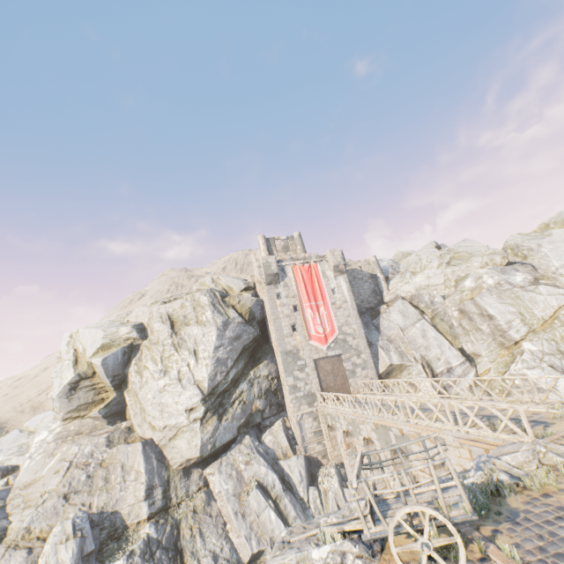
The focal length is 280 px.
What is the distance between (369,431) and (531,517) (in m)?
12.6

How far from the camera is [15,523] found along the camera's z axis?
17281 millimetres

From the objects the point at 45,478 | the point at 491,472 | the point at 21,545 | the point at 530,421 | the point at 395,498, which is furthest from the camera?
the point at 45,478

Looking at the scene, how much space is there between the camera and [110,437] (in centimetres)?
2250

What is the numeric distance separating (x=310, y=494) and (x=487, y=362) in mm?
19091

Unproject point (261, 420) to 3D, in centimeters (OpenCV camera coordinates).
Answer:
(-182, 1217, 2472)

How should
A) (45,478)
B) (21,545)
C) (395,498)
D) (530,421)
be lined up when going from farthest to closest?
1. (45,478)
2. (21,545)
3. (530,421)
4. (395,498)

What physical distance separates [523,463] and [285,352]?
761 inches

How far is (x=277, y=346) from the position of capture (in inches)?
1046

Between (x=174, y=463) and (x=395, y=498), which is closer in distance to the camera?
(x=395, y=498)

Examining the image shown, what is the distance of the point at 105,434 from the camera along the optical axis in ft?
74.1

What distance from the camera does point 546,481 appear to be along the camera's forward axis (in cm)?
666

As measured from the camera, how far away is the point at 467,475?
7578 millimetres

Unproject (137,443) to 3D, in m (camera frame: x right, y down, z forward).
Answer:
(-11.07, 12.43, 21.67)

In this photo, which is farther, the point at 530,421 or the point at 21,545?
the point at 21,545

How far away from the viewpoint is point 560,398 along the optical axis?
20625 mm

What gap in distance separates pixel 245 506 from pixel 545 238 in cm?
3441

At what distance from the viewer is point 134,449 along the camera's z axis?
21328mm

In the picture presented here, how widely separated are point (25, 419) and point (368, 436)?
46766 mm

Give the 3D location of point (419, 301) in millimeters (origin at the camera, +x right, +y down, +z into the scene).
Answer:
(15482, 2240, 31859)

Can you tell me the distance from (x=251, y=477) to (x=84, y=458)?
12.5 meters

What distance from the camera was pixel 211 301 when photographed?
27.2 meters

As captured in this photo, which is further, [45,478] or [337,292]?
[337,292]
